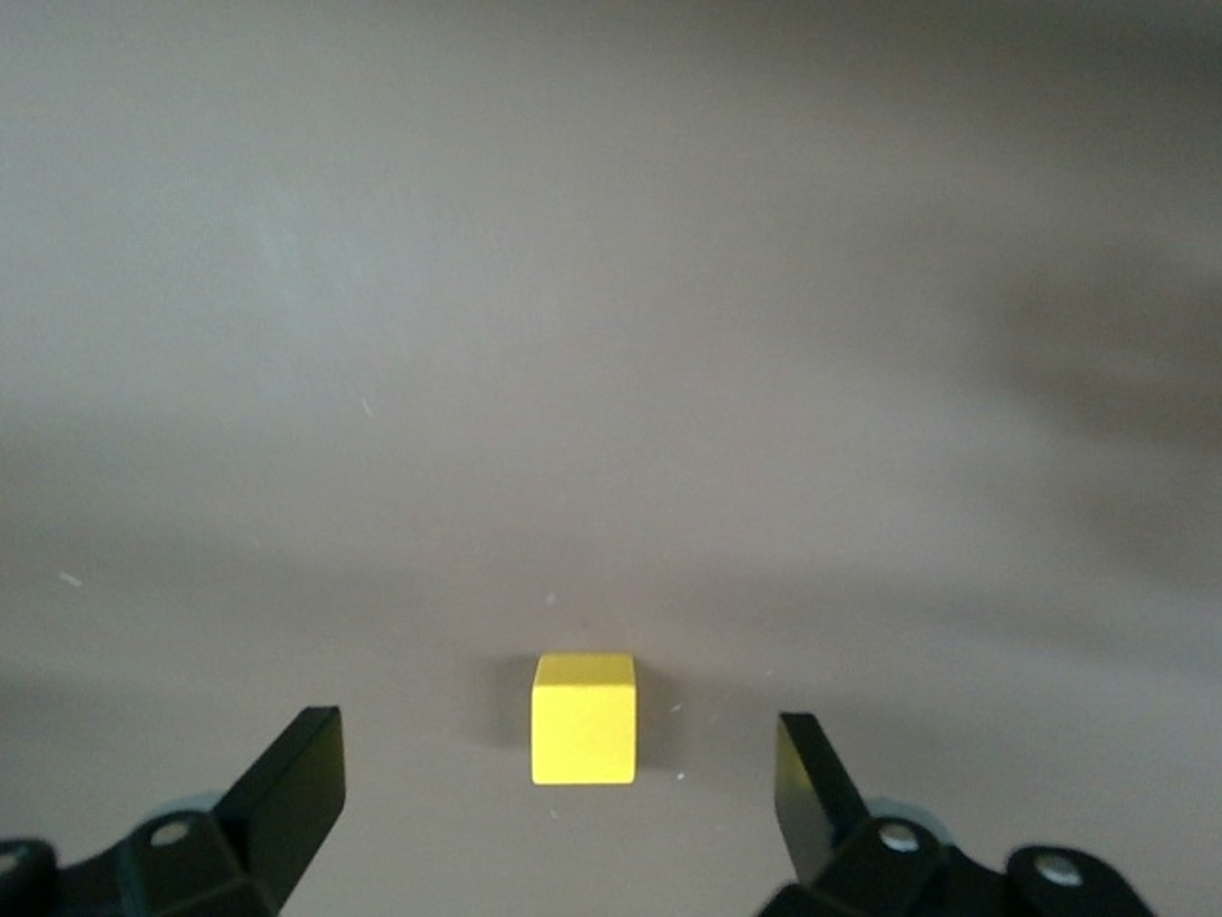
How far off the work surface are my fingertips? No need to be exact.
23 centimetres
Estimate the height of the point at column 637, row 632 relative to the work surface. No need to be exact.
0 centimetres
